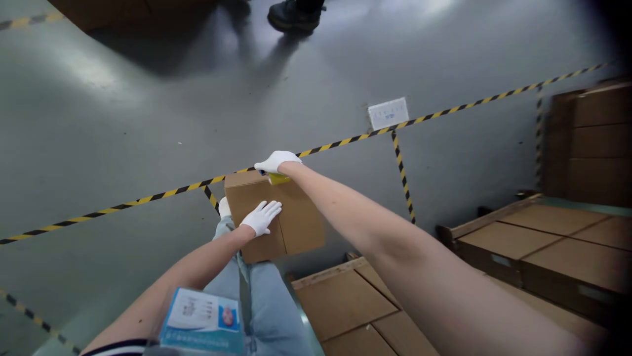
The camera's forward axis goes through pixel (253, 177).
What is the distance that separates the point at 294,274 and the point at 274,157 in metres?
1.45

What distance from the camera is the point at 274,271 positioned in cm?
62.7

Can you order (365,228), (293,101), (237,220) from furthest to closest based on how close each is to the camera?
(293,101)
(237,220)
(365,228)

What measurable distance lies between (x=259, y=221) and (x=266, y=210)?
6.2 centimetres

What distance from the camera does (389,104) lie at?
1.08 meters

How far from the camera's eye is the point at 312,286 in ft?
4.12

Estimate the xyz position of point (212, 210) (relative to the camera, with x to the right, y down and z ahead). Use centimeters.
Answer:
(-26.7, 28.4, 102.5)

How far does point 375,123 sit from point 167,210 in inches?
63.64

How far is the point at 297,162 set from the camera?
35.0 cm

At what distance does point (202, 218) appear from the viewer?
1037mm

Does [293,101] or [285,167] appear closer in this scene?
[285,167]

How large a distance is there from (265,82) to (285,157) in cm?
83.1

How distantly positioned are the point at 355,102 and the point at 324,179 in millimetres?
1085

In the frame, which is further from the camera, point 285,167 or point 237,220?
point 237,220

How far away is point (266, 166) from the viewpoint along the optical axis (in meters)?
0.41

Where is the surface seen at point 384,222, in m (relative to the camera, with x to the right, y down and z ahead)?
(0.176, 0.080, 0.208)

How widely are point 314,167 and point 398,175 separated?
79.8cm

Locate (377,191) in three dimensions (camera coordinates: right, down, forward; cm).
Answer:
(100.0, 14.9, 125.3)

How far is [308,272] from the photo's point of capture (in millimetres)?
1251

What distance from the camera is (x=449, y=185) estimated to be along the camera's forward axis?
1.55m

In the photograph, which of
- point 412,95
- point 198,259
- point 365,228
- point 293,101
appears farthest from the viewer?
point 412,95

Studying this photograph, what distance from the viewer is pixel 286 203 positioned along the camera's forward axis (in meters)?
0.61
